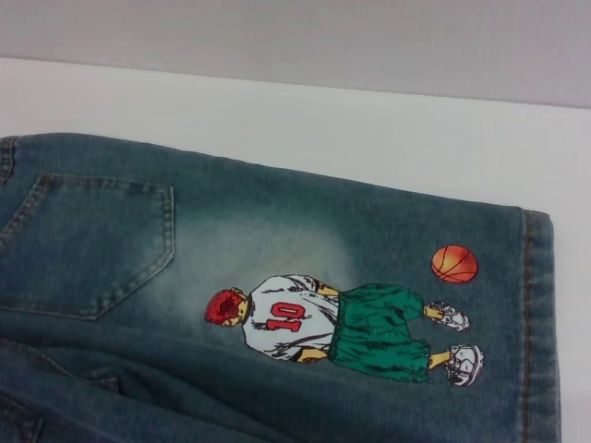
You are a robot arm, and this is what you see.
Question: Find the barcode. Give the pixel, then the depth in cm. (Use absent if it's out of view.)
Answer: absent

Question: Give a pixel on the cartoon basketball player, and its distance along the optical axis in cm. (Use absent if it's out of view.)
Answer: (342,327), 33.4 cm

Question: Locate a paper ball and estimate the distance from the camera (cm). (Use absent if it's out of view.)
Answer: absent

